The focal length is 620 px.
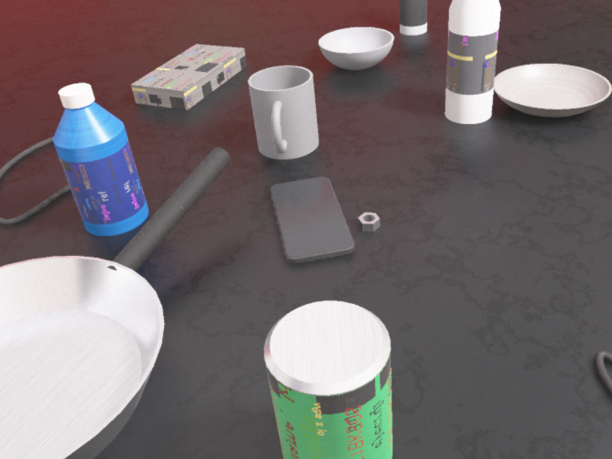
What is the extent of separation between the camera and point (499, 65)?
3.104 ft

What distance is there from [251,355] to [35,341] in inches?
7.49

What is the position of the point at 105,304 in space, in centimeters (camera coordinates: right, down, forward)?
(-17.8, 6.7, 55.6)

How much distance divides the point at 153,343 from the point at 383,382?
20.8 centimetres

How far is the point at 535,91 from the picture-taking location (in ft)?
2.79

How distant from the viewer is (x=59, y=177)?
0.78 meters

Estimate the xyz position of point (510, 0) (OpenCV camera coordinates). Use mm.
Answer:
(398, -446, 1200)

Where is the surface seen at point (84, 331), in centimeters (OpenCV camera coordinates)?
(-19.2, 8.8, 54.3)

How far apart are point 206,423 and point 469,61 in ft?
1.74

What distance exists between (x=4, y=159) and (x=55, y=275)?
34.7 cm

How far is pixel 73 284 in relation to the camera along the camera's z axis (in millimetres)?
565

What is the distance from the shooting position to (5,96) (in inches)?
40.25

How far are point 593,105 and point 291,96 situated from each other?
0.37 metres

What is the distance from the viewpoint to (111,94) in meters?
0.99

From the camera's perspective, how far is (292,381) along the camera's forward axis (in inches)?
13.38

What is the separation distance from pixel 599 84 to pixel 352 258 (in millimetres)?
458

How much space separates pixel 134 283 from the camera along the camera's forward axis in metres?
0.53

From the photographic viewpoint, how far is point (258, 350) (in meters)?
0.51
